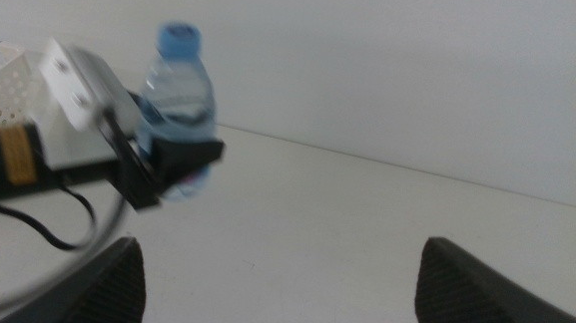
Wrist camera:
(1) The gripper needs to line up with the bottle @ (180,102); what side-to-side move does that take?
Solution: 2.5 in left.
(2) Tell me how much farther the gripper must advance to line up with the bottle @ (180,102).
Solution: Roughly 8.5 in.
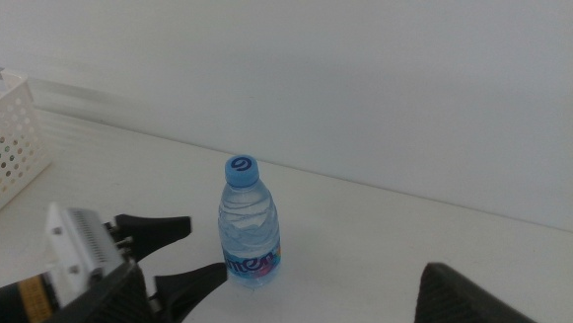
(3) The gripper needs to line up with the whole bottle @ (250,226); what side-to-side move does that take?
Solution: 0.6 in left.
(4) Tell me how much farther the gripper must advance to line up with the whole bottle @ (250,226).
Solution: Roughly 11.7 in.
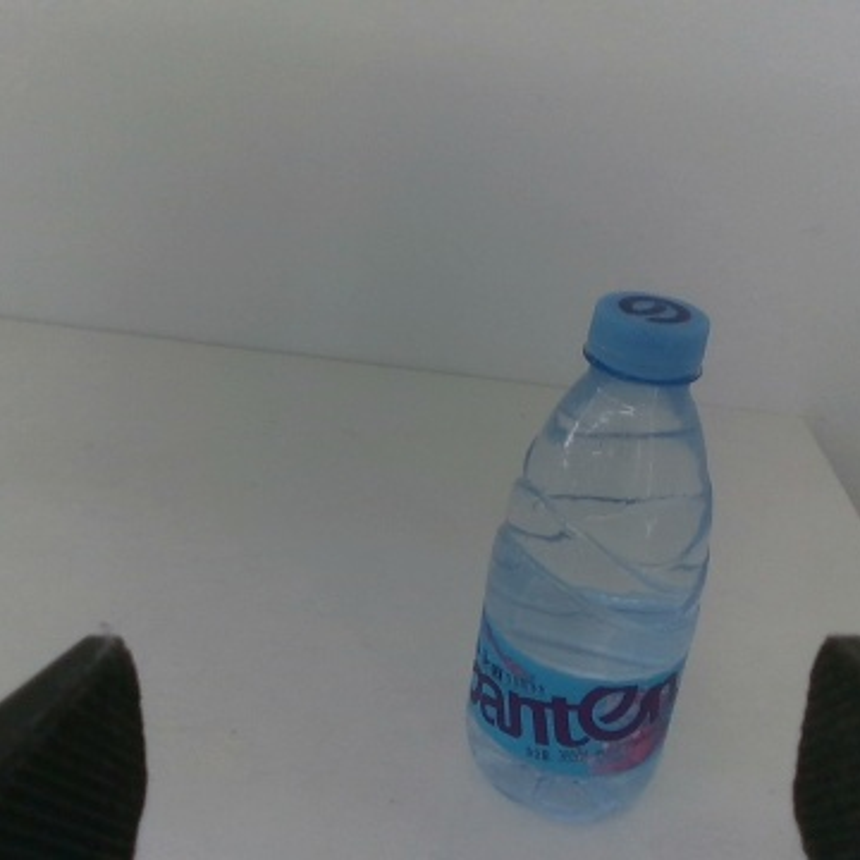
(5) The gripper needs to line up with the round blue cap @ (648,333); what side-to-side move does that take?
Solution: 2.1 in right.
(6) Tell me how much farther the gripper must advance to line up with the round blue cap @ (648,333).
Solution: Roughly 6.8 in.
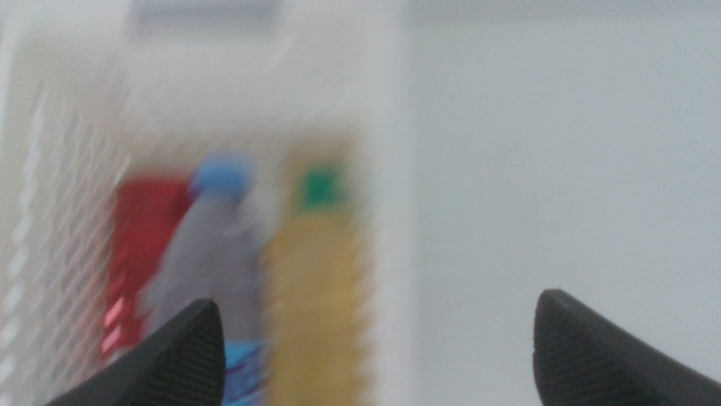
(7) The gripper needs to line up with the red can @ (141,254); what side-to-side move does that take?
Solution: 5.5 in left.
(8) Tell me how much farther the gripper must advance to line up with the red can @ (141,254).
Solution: Roughly 7.4 in.
